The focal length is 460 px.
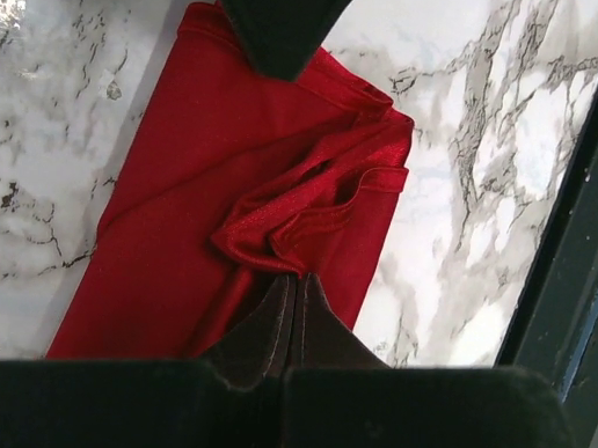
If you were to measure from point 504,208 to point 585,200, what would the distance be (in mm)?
75

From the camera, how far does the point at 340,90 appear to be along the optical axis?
0.15 meters

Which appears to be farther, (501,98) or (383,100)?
(501,98)

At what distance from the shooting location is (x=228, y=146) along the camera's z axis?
134mm

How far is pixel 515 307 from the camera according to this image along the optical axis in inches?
9.27

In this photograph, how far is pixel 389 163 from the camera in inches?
6.30

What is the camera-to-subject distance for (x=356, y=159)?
149 mm

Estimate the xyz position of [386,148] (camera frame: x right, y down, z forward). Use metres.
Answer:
(0.030, -0.026, 0.156)

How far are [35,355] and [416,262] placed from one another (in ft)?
0.46

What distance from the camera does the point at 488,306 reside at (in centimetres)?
22.4

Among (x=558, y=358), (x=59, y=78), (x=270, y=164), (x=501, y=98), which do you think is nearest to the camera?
(x=59, y=78)

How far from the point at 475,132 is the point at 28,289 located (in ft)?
0.57

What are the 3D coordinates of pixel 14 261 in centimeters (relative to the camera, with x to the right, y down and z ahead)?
(-7.4, 1.0, 12.0)

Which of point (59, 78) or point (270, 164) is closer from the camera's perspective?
point (59, 78)

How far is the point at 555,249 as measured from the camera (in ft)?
0.81

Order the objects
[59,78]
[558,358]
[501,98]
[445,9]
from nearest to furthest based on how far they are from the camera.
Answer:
[59,78] → [445,9] → [501,98] → [558,358]

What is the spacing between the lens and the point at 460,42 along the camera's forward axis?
0.591 feet

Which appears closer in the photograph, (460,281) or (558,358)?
(460,281)

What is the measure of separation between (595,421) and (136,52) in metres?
0.36

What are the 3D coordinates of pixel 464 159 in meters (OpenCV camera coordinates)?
(0.072, -0.028, 0.194)

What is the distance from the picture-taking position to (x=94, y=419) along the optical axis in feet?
0.10

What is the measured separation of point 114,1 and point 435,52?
11.6 cm

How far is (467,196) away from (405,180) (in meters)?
0.05
